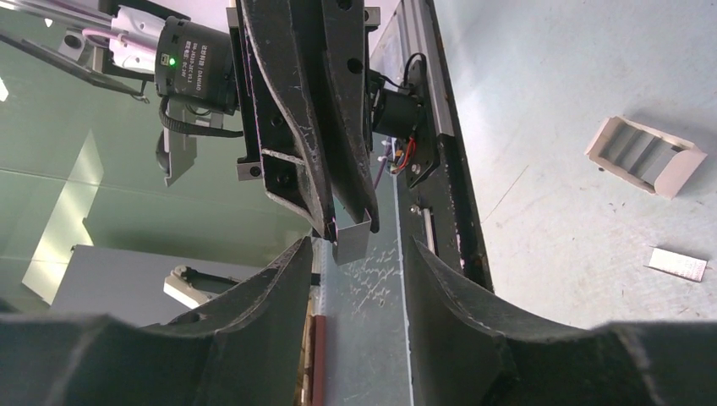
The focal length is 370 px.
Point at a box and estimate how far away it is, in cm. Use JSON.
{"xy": [646, 156], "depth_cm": 22.5}
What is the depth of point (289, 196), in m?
0.178
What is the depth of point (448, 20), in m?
0.508
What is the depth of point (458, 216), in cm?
40.9
